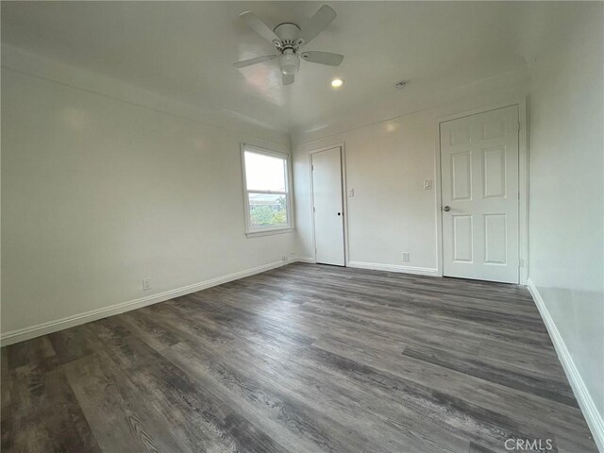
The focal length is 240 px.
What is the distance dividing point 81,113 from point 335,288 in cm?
324

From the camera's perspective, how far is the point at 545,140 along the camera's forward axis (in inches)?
76.4

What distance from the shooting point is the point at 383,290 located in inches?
110

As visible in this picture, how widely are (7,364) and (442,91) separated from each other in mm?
4855

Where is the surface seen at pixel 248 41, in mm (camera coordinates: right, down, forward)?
(-456, -1587, 2021)

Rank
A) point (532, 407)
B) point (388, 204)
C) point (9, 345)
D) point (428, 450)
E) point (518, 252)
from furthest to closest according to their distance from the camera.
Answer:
1. point (388, 204)
2. point (518, 252)
3. point (9, 345)
4. point (532, 407)
5. point (428, 450)

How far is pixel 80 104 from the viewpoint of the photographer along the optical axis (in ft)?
7.54

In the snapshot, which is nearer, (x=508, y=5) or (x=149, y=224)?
(x=508, y=5)

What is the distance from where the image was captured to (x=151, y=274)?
2756mm

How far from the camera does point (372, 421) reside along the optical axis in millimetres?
1071

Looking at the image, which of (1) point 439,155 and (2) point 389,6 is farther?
(1) point 439,155

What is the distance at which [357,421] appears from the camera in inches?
42.3

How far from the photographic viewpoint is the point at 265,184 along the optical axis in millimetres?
4102

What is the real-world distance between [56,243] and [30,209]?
1.14ft

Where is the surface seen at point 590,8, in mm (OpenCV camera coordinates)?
(1335, -1011, 1094)

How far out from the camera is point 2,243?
1918 mm

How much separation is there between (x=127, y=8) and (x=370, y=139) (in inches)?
117

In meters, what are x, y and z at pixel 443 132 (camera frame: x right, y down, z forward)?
(1.80, -1.20, 3.02)

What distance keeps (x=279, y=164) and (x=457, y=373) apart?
385 cm

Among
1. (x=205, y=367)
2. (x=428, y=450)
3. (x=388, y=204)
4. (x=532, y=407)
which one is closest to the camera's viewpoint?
(x=428, y=450)

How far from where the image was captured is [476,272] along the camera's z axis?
2928 mm

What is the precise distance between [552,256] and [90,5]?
371 cm

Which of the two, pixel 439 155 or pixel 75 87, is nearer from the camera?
pixel 75 87
